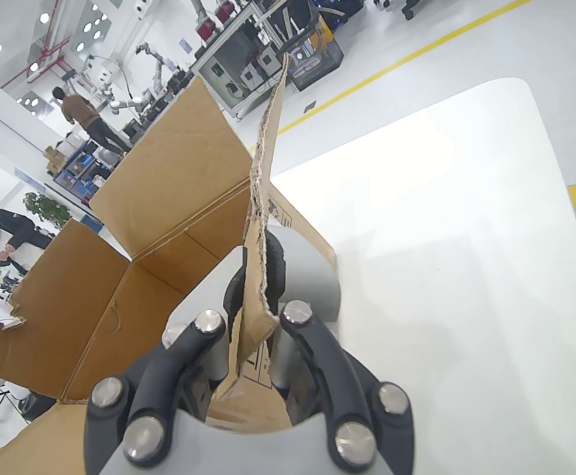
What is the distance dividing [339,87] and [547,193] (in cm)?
242.2

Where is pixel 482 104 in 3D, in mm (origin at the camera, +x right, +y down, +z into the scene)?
(262, -180, 399)

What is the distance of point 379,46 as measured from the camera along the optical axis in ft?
7.787

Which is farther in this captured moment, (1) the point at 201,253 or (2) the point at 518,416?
(1) the point at 201,253

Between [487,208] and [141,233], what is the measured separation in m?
0.474

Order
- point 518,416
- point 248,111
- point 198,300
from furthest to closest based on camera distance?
point 248,111 → point 518,416 → point 198,300

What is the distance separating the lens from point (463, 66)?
5.015 ft

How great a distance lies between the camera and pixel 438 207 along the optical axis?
343 mm

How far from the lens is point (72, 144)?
4.622 m

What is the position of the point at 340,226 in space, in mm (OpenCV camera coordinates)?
(73, -15, 429)

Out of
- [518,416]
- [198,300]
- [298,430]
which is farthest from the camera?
[518,416]

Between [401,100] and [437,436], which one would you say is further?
[401,100]

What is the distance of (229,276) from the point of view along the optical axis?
10.6cm

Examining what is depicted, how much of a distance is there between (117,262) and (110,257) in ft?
0.054

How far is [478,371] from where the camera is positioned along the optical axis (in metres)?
0.226

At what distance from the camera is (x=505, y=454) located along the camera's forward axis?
7.31 inches

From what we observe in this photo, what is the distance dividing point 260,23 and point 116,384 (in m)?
3.643

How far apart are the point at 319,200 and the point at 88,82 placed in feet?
23.038

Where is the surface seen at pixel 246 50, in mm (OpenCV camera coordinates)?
(-517, -2264, 3383)

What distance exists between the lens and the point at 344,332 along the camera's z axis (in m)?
0.319

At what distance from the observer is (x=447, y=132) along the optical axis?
407mm

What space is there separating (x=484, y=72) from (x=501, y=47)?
19.8 centimetres

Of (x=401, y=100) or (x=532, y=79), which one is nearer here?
(x=532, y=79)
